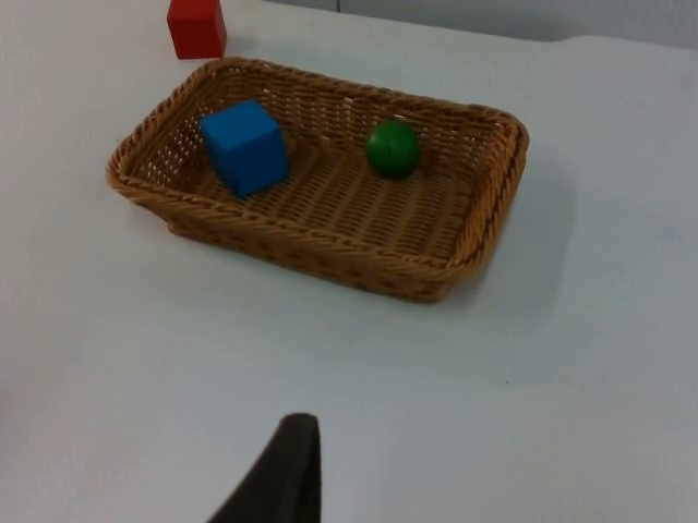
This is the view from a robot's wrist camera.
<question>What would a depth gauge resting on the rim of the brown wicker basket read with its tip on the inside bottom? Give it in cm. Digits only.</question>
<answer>5</answer>
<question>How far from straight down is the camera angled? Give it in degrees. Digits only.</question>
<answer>42</answer>
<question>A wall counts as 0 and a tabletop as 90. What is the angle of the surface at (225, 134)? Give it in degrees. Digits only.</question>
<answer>89</answer>
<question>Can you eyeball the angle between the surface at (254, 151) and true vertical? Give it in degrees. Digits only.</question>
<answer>2</answer>
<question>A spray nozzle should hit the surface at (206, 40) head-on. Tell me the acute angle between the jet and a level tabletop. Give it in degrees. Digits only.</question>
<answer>1</answer>
